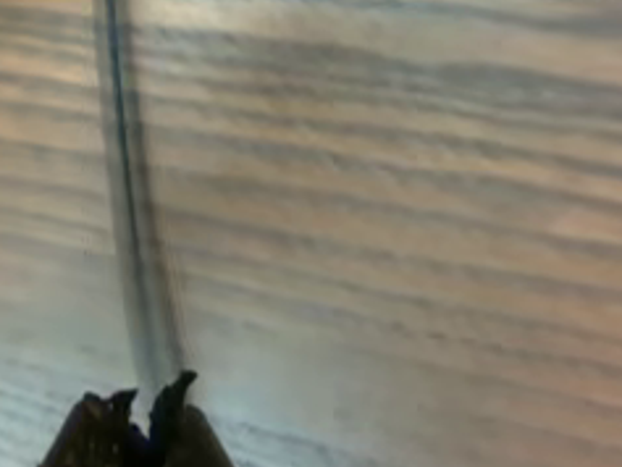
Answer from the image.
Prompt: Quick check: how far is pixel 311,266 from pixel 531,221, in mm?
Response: 48 mm.

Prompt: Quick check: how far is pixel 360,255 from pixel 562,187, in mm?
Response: 45 mm.

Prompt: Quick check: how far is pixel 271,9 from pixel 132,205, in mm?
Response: 54 mm.

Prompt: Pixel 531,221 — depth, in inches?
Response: 7.7 in.

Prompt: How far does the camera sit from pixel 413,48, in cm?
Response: 18.7 cm.

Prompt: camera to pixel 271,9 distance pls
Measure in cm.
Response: 18.4 cm.

